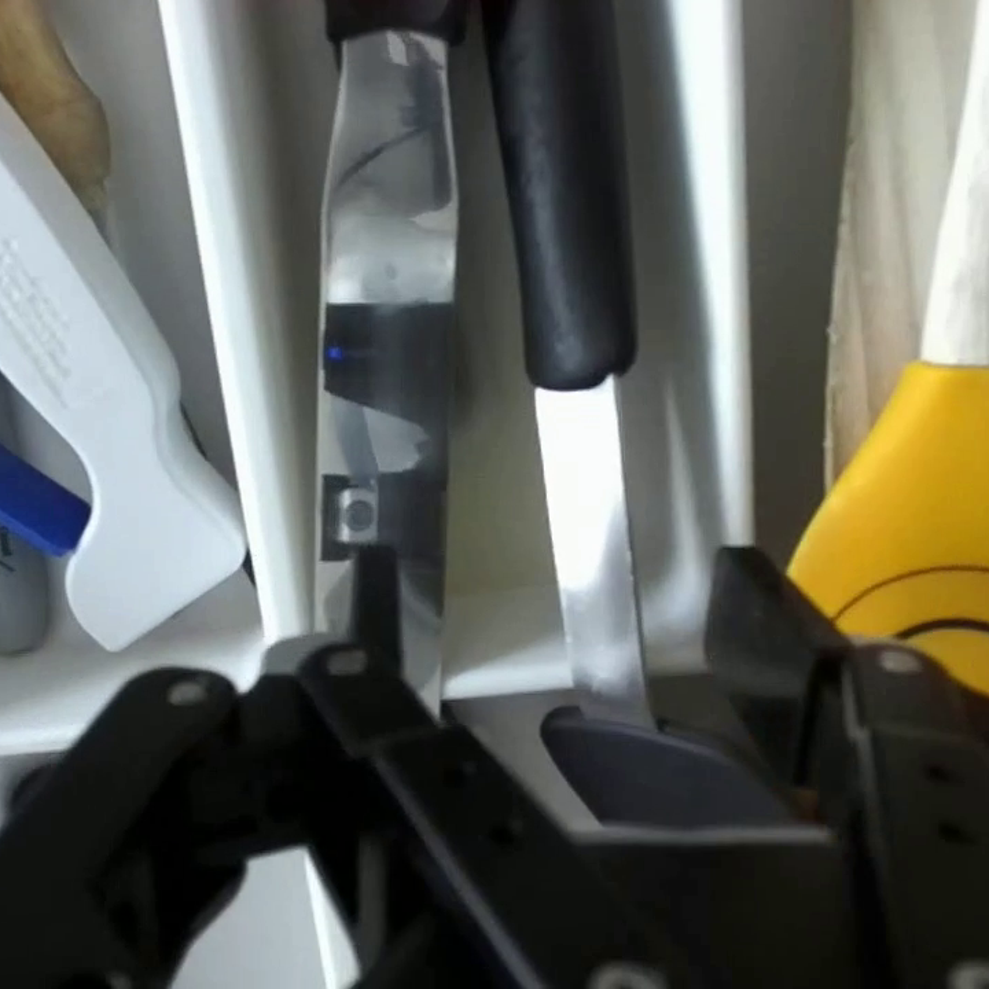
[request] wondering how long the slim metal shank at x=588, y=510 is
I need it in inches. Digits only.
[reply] 2.4
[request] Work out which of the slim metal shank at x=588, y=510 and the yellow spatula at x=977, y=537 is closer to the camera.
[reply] yellow spatula
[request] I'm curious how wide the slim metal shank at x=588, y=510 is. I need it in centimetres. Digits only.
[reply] 1.5
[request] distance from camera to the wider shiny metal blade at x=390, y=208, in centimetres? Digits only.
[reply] 20.5
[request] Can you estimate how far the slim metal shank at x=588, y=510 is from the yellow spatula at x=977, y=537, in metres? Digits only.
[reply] 0.068
